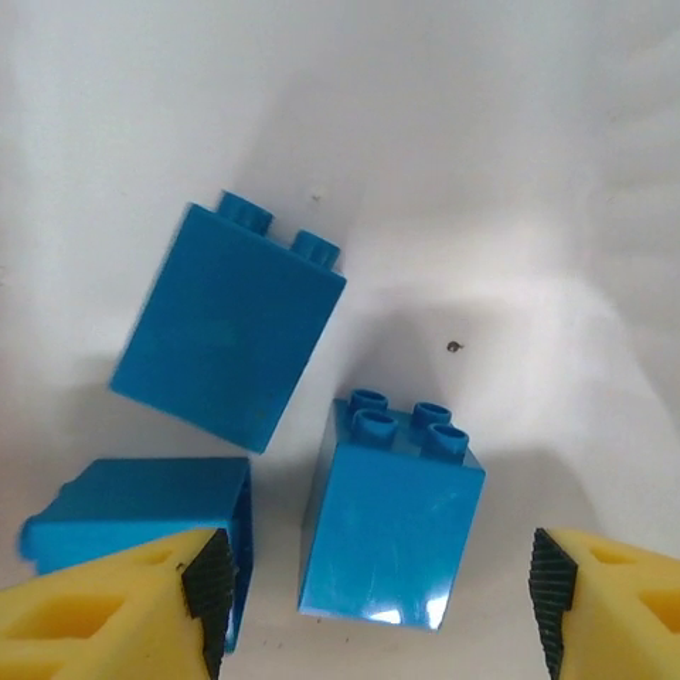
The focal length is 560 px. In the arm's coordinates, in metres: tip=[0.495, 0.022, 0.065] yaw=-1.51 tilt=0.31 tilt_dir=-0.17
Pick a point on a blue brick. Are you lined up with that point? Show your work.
Blue brick: at (397, 488)
Going straight down, the gripper lands at: (375, 508)
Error right in the picture ≈ 0.004 m
Error up in the picture ≈ 0.004 m
Picture right, in the arm's axes = (cos(yaw), sin(yaw)) = (cos(-1.51), sin(-1.51)) = (0.061, -0.998)
Picture up, in the arm's axes = (-sin(yaw), cos(yaw)) = (0.998, 0.061)
Move = error right × picture right + error up × picture up = 0.004 × (0.061, -0.998) + 0.004 × (0.998, 0.061) = (0.004, -0.004) m
Goal = tip + move = (0.495, 0.022) + (0.004, -0.004) = (0.499, 0.018) m
Length of the move = √(0.004² + (-0.004)²) = 0.006 m
Lined up (within 0.02 m)? 0.006 < 0.02, so yes
